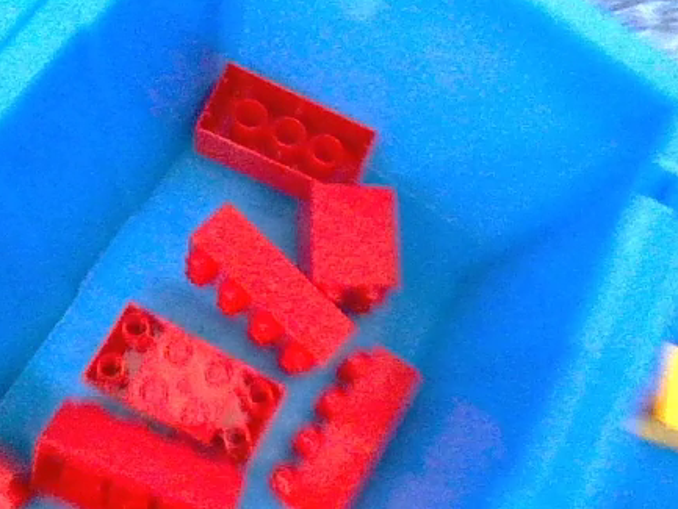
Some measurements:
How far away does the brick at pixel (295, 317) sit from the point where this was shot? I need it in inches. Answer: 8.3 in
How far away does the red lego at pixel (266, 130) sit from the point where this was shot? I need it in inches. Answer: 9.3 in
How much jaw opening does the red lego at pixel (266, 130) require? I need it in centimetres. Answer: 3.5 cm
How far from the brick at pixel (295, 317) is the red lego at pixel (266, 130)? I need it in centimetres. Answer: 7.8 cm
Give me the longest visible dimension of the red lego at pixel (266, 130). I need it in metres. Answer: 0.064 m
